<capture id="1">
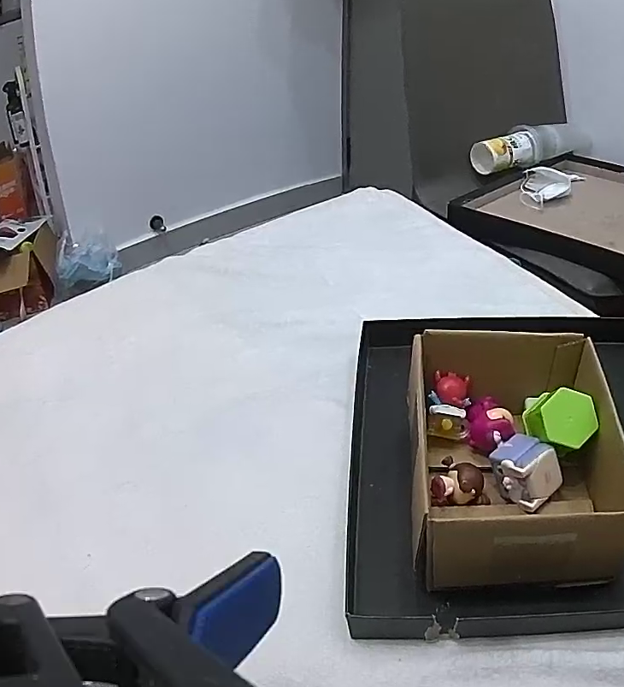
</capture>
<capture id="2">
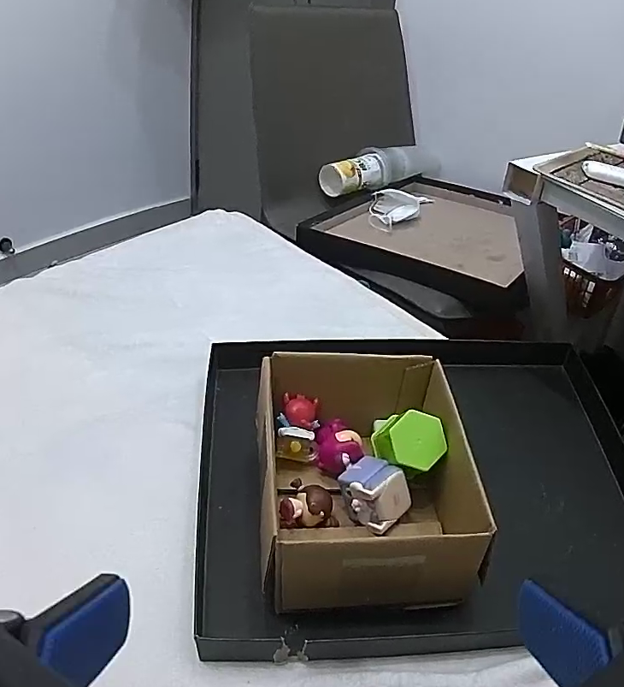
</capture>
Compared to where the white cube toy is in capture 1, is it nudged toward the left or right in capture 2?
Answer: Left.
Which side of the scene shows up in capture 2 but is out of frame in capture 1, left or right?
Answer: Right.
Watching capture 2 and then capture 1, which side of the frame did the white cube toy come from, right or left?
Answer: Left.
